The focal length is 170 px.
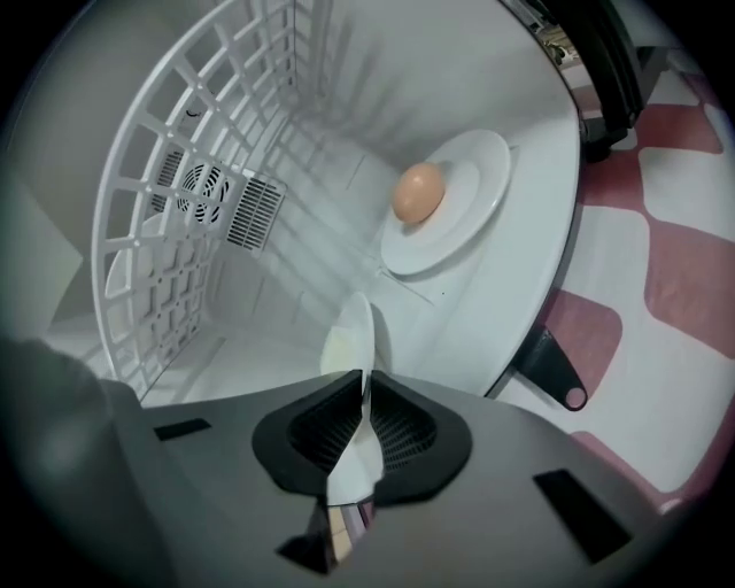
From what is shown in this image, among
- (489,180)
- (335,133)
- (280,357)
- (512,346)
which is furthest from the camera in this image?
(280,357)

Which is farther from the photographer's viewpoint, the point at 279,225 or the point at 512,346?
the point at 279,225

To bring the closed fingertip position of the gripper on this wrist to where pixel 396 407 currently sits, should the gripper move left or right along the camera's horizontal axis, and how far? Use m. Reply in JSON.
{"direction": "right", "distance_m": 0.021}

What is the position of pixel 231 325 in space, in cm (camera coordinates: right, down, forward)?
(-20.4, 5.4, 21.9)

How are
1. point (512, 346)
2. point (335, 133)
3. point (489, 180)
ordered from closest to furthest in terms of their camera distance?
point (512, 346), point (489, 180), point (335, 133)

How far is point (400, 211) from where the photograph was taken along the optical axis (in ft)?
0.477

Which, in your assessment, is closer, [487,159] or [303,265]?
[487,159]

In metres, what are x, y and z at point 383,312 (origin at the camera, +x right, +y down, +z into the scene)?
(0.016, 0.024, 0.176)

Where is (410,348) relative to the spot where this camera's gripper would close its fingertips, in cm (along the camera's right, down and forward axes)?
(3.9, -0.8, 2.0)

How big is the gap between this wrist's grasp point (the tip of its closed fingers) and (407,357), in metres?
0.042

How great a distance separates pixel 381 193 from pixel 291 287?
183 mm

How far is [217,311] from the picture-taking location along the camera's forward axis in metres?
0.208

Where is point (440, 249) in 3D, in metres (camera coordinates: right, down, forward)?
(0.051, -0.028, 0.116)

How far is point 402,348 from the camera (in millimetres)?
134

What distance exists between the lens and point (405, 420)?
0.232ft

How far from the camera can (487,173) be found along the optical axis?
0.095 meters

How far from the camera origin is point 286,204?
19.8 cm

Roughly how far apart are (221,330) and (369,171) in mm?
312

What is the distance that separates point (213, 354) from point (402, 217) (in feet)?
0.903

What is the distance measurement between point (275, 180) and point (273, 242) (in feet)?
0.263

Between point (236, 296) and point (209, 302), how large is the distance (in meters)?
0.041

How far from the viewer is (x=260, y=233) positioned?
0.199 m

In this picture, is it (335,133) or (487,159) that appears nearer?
(487,159)

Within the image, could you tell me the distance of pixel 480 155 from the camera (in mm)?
102

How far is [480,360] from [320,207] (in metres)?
0.230

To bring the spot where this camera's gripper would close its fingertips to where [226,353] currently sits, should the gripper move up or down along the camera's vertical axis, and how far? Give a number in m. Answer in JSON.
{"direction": "down", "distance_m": 0.032}

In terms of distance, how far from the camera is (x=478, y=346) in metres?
0.083
